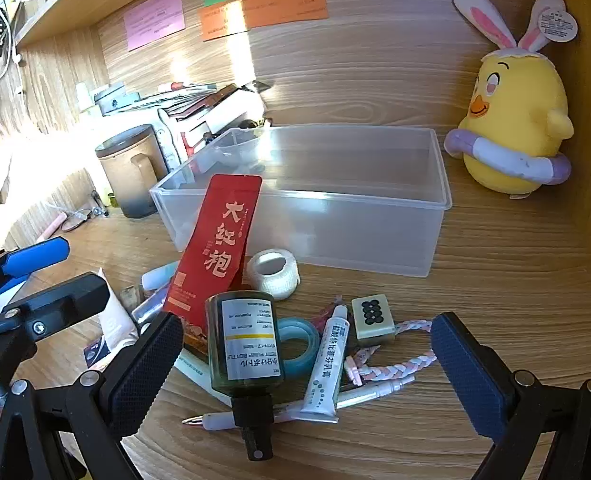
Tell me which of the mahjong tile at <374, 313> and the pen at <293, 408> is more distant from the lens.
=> Looks like the mahjong tile.
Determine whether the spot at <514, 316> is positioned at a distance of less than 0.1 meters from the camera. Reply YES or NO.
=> NO
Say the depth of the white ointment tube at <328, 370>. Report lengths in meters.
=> It's 0.156 meters away.
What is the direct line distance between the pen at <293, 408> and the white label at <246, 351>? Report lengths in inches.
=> About 1.9 inches apart.
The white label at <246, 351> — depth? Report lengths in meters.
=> Close to 0.140 meters.
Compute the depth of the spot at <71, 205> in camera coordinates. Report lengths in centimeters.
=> Around 44.7 centimeters.
